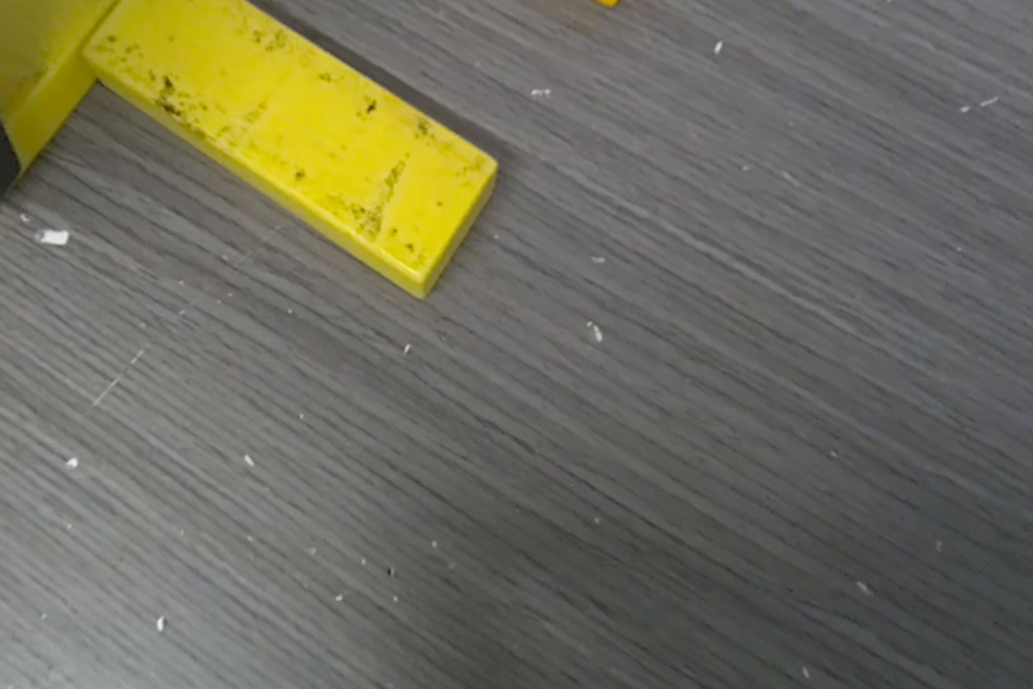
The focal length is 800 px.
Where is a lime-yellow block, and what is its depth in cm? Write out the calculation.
Pixel: (383, 180)
Endpoints: (116, 8), (465, 234)
Size in pixels = √((465 − 116)² + (234 − 8)²) = 416 px
True size ≈ 9.1 cm
Distance from the camera = focal length × true size ÷ size in pixels = 800 × 9.1 ÷ 416 = 17.5 cm
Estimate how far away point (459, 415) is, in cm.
16.6
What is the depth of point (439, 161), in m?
0.165
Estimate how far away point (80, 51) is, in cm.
17.7
